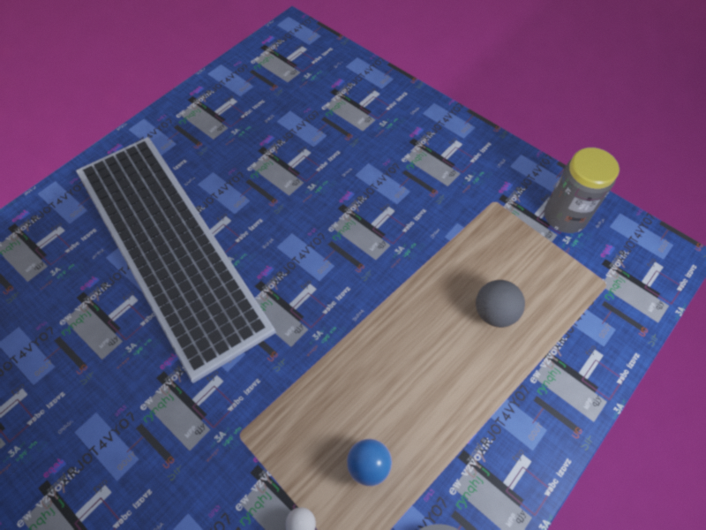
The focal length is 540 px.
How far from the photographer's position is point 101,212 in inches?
33.73

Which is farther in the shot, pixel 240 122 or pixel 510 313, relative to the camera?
pixel 240 122

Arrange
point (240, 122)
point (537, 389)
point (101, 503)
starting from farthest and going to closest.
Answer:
point (240, 122) > point (537, 389) > point (101, 503)

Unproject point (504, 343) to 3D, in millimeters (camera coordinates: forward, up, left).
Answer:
(761, -110, -213)

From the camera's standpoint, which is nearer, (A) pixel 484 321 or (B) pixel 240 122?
(A) pixel 484 321

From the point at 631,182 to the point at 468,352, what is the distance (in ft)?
3.927

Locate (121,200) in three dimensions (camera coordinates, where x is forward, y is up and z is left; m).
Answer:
(0.864, 0.102, 0.370)

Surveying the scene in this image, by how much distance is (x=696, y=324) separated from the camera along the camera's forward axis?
4.683ft

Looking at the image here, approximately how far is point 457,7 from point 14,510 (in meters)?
2.070

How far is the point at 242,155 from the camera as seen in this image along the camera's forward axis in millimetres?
930

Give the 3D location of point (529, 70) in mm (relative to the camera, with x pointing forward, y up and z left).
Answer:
(1898, 683, -618)

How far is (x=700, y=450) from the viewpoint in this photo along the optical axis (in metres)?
1.272

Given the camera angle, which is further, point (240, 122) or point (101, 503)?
point (240, 122)

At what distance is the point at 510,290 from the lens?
28.64 inches

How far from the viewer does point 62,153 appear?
5.661 ft

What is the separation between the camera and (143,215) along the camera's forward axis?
0.850m

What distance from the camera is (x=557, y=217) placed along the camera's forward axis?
82.6cm

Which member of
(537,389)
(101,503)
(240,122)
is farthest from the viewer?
(240,122)

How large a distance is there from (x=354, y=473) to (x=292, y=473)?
8.8 centimetres

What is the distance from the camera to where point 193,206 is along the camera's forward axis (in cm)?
86.3

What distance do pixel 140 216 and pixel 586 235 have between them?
27.54 inches

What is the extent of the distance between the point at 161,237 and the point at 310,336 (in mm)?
281

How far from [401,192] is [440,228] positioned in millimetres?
92
